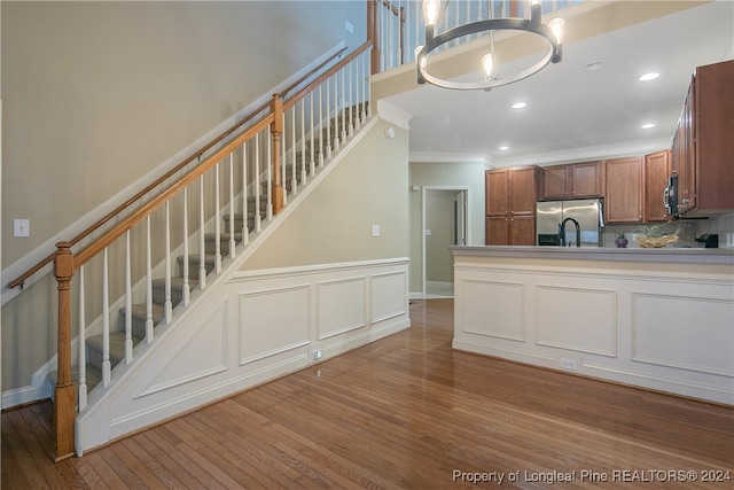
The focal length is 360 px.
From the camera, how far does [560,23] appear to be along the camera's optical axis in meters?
2.21

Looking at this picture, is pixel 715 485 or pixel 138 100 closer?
pixel 715 485

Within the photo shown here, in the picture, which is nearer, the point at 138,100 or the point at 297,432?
the point at 297,432

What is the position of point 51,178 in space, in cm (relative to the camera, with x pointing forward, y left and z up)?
(269, 235, 49)

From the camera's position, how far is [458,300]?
146 inches

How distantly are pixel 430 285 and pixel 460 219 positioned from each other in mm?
1440

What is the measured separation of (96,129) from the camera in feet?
9.52

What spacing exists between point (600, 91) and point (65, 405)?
4934mm

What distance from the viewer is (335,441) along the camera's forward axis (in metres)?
2.09

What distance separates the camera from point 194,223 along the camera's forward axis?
346 cm

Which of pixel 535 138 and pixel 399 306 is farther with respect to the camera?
pixel 535 138

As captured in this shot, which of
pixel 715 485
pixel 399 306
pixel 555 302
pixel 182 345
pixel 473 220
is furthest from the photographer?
pixel 473 220

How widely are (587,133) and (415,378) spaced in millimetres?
4486

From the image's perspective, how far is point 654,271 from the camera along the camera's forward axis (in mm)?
2691

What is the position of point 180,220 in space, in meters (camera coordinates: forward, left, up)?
(3.34, 1.72, 0.22)

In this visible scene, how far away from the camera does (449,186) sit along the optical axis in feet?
21.5

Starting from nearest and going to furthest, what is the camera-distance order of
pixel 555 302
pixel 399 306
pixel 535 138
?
pixel 555 302 < pixel 399 306 < pixel 535 138

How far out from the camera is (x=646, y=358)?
9.00 feet

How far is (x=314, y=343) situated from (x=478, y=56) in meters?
2.98

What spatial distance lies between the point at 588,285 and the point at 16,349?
14.2 feet

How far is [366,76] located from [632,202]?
4.46 meters

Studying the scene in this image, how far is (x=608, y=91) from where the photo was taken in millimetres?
3650

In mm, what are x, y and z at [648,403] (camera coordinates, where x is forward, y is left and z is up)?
(2529, -1965, -1104)
